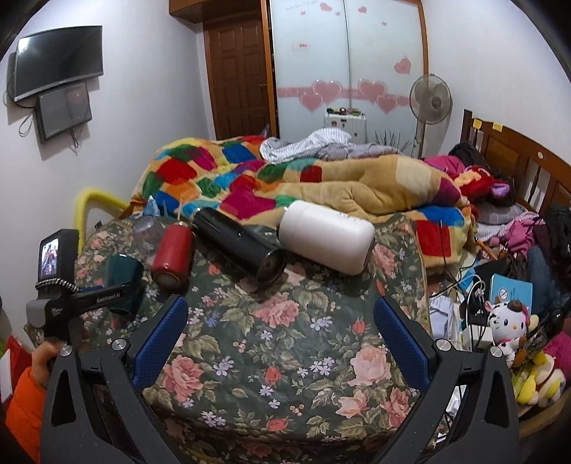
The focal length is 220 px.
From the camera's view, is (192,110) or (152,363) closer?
(152,363)

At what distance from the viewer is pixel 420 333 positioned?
0.243ft

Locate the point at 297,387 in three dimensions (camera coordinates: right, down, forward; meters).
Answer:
(0.021, 0.167, 0.200)

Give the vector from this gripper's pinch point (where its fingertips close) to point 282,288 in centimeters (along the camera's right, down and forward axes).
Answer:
(0.4, 3.8, 18.3)

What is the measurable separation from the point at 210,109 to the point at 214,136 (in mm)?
392

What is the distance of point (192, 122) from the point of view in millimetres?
2215

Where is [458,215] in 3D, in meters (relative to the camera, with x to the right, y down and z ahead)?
(0.540, -0.063, 0.498)

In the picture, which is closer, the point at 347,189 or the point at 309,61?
the point at 347,189

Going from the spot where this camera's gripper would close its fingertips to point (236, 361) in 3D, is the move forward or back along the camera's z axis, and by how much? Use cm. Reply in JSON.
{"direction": "forward", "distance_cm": 10.2}

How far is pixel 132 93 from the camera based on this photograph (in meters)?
1.20

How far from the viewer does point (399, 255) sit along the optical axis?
0.38 m

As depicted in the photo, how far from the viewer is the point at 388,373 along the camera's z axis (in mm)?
197

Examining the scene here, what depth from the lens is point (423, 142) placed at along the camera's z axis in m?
1.66

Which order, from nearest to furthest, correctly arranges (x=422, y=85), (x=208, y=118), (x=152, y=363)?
1. (x=152, y=363)
2. (x=422, y=85)
3. (x=208, y=118)

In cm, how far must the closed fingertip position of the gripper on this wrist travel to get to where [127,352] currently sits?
9.1

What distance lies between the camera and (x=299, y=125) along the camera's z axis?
1918 millimetres

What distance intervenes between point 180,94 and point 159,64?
1.590 ft

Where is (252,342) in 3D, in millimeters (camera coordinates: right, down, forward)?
(-31, 132, 249)

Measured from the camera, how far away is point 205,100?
2.35 metres

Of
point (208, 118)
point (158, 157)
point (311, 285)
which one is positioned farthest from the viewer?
point (208, 118)

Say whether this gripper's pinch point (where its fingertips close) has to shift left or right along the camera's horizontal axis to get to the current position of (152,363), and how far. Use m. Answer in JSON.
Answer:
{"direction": "left", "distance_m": 0.054}

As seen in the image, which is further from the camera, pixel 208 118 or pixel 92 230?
pixel 208 118

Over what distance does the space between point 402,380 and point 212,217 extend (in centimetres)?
36.9

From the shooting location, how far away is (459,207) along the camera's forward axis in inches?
21.50

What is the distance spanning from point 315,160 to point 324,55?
5.000 feet

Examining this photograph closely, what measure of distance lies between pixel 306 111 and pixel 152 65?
1.54 m

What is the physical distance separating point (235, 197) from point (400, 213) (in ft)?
1.57
